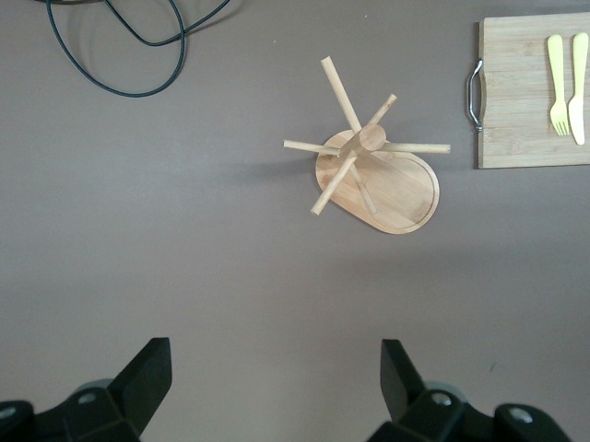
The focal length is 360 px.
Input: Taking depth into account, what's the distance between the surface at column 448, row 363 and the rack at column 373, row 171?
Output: About 374 millimetres apart.
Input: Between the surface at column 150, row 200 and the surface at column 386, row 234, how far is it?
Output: Just about 414 millimetres.
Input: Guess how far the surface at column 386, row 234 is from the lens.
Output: Roughly 621 millimetres from the viewpoint.
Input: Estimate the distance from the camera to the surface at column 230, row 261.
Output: About 629 millimetres.
